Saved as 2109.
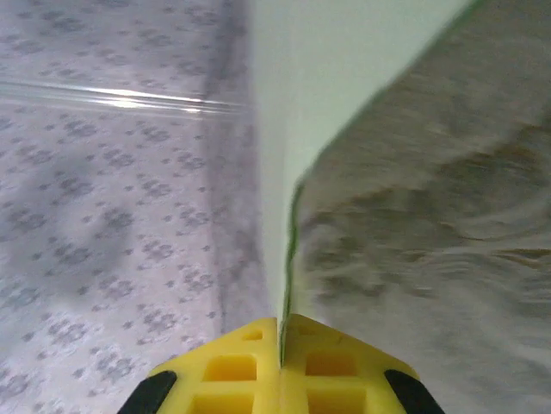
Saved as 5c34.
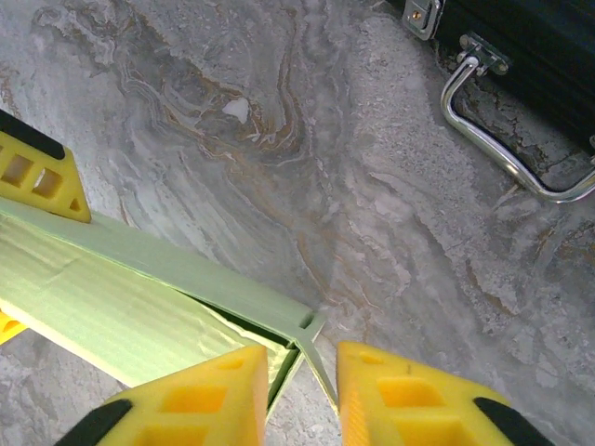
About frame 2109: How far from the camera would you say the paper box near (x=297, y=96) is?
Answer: 27.0 cm.
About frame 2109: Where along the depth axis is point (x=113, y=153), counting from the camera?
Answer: 61.4 cm.
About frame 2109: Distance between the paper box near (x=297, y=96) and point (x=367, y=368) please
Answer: 23.8 cm.
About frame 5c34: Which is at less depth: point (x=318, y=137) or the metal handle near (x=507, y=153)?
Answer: The metal handle near (x=507, y=153).
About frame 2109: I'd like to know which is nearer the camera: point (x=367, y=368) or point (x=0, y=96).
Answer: Point (x=367, y=368).
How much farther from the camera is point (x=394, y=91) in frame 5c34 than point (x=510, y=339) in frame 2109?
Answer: 13.4 cm.
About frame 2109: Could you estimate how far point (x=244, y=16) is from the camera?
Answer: 41.4 cm.
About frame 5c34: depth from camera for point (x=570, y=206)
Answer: 21.7 cm.
